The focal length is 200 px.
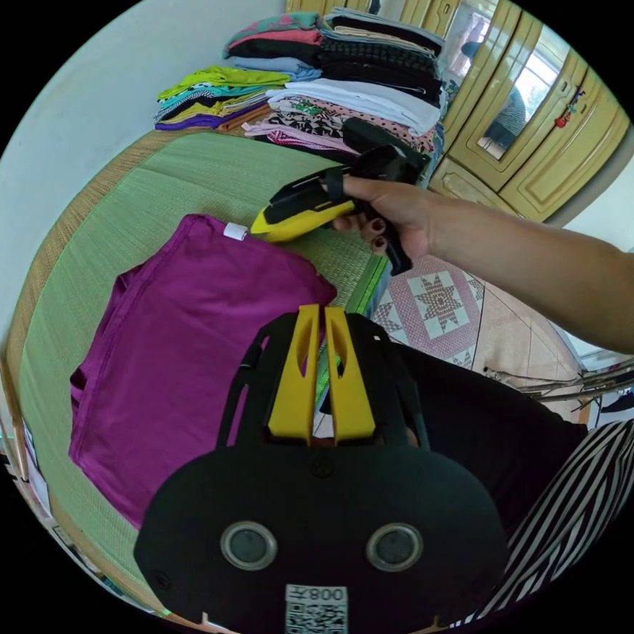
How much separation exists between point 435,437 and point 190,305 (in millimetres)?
292

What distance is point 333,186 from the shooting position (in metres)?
0.164

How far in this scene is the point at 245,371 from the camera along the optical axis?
81mm

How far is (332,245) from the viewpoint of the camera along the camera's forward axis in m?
0.264

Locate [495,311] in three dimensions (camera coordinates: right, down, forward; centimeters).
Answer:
(100.4, -2.8, 87.3)

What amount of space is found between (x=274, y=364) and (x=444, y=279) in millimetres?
1009

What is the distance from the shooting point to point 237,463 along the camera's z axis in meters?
0.047

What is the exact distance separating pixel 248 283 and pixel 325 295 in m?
0.088

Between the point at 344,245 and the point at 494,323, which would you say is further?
the point at 494,323

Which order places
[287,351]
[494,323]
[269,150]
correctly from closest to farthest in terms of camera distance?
[287,351] < [269,150] < [494,323]

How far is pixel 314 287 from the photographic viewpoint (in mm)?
212

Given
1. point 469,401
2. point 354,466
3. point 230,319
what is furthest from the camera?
point 230,319

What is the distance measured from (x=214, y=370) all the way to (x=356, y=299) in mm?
180

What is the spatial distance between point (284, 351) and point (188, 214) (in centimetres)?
27.5

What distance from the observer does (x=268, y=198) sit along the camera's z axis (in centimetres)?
28.4

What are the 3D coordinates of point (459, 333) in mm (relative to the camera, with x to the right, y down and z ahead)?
(657, 76, 797)

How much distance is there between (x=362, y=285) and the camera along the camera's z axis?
24.7 cm

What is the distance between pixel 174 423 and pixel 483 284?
4.434 feet

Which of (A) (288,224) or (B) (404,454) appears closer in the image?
(B) (404,454)

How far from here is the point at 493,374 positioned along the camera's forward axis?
76.7 centimetres

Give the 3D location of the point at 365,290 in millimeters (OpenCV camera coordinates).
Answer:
(60, -33, 245)

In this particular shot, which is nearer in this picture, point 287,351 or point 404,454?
point 404,454

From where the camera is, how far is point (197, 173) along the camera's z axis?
295mm
